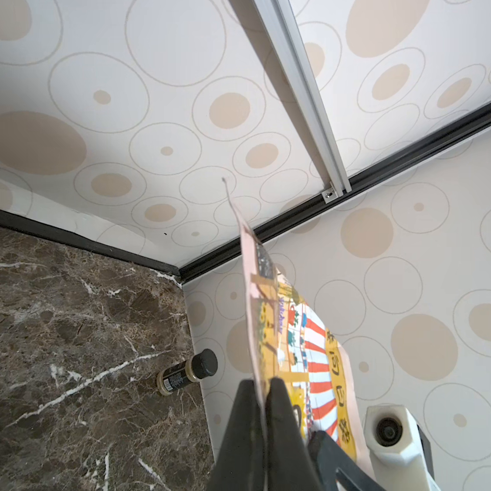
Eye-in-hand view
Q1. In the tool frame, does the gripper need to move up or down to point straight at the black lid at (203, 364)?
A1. Down.

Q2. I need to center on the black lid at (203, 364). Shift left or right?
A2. Left.

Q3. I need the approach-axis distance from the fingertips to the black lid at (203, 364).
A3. Approximately 10.6 in.

